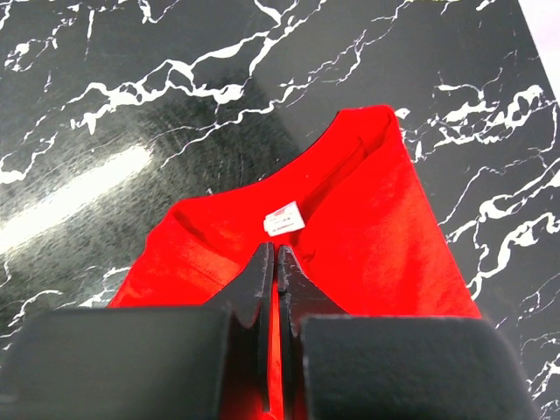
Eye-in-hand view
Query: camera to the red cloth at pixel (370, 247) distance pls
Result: 26.4 cm
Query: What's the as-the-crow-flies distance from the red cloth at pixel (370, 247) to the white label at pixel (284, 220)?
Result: 7.4 cm
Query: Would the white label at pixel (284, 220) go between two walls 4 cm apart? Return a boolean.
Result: true
